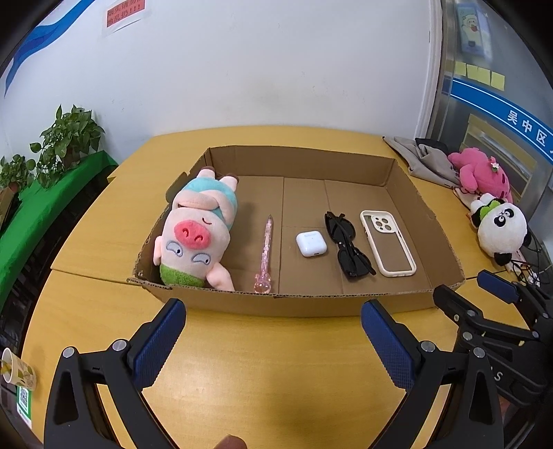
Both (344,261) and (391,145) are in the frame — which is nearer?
(344,261)

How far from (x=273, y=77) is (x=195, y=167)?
0.587 meters

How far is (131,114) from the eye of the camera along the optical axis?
71.0cm

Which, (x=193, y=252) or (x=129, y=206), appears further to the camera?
(x=129, y=206)

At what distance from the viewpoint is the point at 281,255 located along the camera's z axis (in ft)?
1.081

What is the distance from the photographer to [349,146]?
0.672 meters

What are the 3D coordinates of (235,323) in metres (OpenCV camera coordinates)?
(-0.050, 0.109, 0.258)

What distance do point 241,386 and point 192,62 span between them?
99.3cm

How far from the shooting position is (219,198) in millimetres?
276

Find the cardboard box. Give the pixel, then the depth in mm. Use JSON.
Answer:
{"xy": [311, 304], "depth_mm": 217}

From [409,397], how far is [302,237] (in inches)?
11.67

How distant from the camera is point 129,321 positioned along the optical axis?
0.241 metres

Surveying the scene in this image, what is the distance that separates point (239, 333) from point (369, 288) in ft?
0.631

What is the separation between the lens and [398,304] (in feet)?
0.743

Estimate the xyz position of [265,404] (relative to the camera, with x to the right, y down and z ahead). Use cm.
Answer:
(-0.9, 18.5, 18.7)

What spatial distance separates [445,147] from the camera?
0.680 metres

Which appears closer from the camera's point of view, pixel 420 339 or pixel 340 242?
pixel 420 339

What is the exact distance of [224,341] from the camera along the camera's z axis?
9.42 inches
